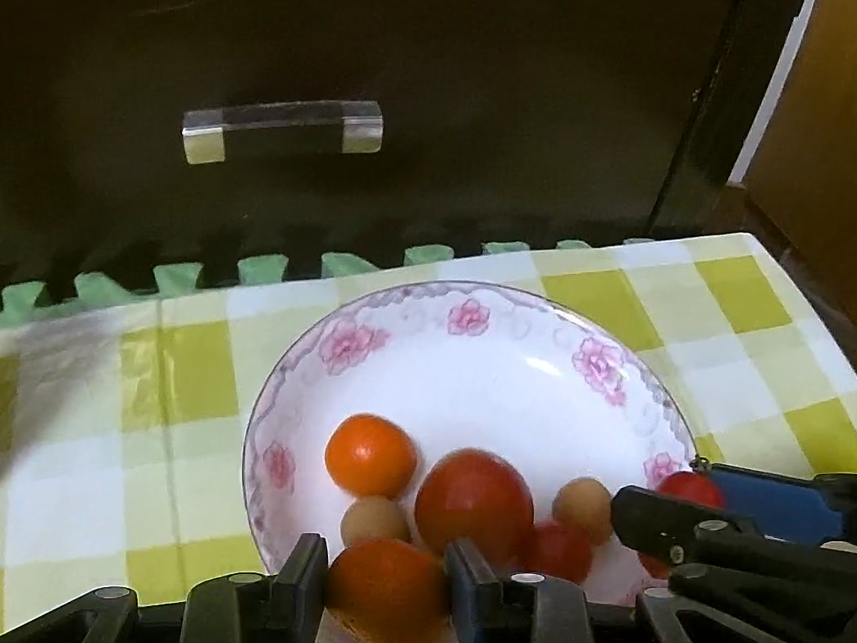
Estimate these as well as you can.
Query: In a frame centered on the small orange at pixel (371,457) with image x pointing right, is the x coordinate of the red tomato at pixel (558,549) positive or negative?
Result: positive
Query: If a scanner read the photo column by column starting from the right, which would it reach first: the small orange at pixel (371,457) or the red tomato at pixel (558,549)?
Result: the red tomato
